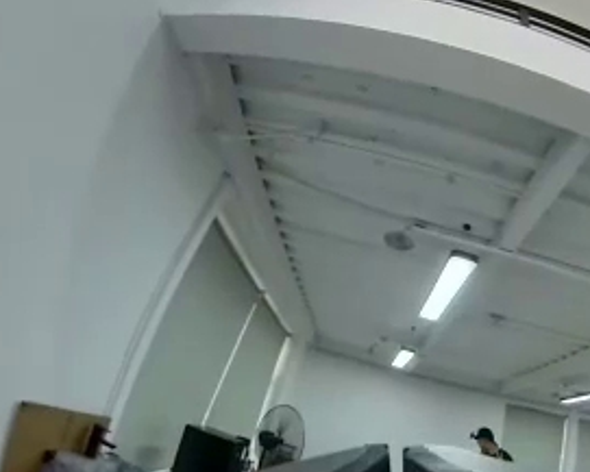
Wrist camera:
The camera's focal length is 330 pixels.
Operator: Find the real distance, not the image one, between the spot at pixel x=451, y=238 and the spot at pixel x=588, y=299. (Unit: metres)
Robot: 1.60 meters
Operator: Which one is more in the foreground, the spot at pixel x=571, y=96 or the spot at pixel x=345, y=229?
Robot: The spot at pixel x=571, y=96
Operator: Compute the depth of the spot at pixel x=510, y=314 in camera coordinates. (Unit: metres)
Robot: 2.79 meters
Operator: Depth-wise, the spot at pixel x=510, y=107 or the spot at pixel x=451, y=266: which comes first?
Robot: The spot at pixel x=510, y=107
